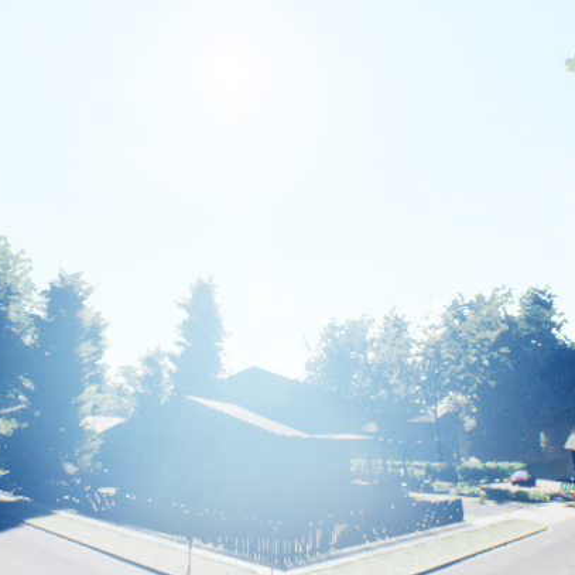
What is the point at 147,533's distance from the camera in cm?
1832

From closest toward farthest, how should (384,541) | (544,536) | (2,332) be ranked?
(384,541), (544,536), (2,332)

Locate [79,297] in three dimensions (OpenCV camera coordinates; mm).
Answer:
(-15852, 911, 32900)

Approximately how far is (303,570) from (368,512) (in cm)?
596

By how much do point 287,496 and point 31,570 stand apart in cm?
1761

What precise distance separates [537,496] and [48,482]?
36.7 metres

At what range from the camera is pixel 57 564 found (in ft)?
43.9

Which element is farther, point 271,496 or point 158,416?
point 158,416

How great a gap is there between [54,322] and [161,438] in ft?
37.8

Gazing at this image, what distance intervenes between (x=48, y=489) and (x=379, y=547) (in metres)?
21.1

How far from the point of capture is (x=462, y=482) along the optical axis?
193 ft

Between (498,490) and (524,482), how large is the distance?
19.0 m

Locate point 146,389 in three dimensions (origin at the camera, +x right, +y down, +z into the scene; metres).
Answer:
(-20.80, 15.10, 63.44)

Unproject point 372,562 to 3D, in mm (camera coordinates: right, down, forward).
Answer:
(2746, 9271, 14994)

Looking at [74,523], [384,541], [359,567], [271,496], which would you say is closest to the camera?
[271,496]

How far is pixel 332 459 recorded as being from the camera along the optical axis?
1471 inches

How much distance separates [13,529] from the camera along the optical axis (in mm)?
18562

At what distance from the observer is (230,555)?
15102mm

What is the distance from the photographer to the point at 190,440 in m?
26.7

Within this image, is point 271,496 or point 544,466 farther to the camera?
point 544,466

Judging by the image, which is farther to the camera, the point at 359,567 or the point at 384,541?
the point at 384,541

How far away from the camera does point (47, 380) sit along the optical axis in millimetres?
28504

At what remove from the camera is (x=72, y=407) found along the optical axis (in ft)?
92.8
